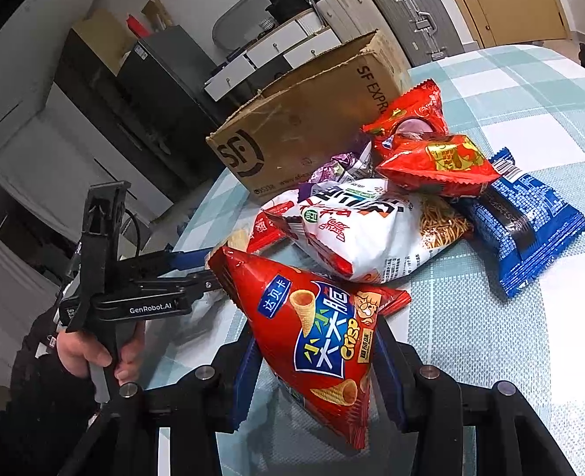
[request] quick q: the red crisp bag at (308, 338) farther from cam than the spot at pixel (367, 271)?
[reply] no
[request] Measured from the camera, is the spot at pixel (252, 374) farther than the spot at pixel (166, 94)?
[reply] no
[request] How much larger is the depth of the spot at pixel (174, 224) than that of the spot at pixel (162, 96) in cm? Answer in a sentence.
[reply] Behind the spot at pixel (162, 96), at a greater camera distance, sits the spot at pixel (174, 224), by 80.5 centimeters.
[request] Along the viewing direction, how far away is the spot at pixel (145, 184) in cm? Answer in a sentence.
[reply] The depth of the spot at pixel (145, 184) is 298.7 centimeters.
